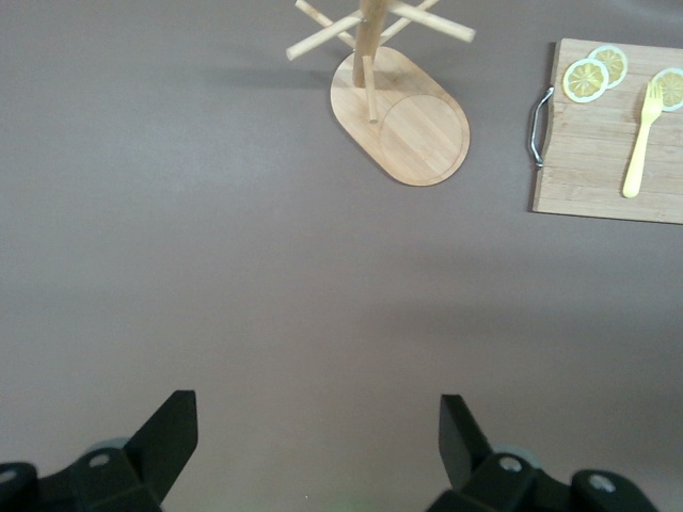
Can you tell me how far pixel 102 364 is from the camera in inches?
25.13

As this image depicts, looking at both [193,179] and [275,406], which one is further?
[275,406]

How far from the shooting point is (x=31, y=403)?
646 mm

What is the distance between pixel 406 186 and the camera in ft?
1.99

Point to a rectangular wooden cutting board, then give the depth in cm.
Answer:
(598, 159), 59.0 cm

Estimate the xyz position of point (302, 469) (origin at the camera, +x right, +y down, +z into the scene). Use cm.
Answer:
(-6.9, 34.1, 67.0)

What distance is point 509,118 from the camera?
1.948 feet

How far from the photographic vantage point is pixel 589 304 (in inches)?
25.01

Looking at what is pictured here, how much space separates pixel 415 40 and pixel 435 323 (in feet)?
1.36

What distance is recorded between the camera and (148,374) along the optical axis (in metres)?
0.64

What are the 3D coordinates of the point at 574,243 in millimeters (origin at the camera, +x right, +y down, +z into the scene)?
(347, -25, 621)

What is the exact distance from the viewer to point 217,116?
587 mm

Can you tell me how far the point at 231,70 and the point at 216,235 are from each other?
23.4 cm

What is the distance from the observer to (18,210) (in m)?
0.60

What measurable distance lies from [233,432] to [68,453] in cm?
26.8

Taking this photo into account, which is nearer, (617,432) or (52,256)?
(52,256)

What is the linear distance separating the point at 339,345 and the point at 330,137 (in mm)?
312
